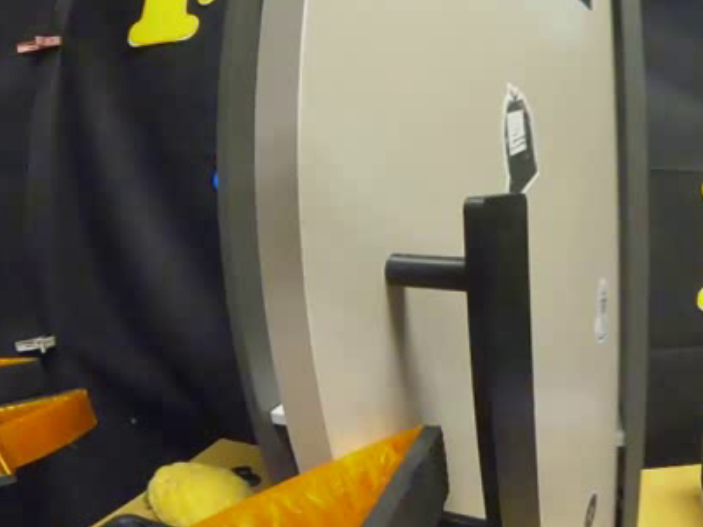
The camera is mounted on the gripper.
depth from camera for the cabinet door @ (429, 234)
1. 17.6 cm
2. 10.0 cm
1. 17.6 cm
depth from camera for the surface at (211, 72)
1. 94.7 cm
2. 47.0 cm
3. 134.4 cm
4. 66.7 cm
1. 94.7 cm
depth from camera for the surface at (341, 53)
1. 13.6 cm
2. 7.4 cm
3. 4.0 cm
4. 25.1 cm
1. 13.6 cm
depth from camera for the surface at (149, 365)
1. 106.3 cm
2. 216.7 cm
1. 106.3 cm
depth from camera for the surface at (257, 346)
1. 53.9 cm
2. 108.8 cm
1. 53.9 cm
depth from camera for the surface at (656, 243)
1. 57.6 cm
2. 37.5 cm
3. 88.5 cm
3. 88.5 cm
